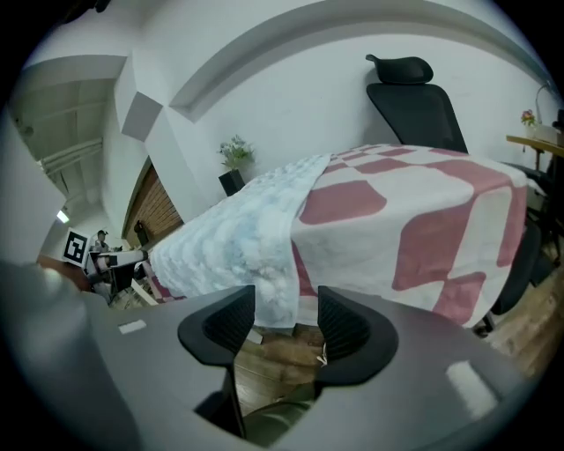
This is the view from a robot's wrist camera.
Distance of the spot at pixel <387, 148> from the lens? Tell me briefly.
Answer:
24.7 cm.
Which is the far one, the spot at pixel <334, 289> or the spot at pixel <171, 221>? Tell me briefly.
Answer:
Looks like the spot at pixel <171, 221>.
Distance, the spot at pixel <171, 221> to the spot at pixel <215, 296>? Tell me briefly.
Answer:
approx 185.6 cm
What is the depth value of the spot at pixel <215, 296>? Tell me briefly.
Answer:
Roughly 8.0 cm from the viewpoint.
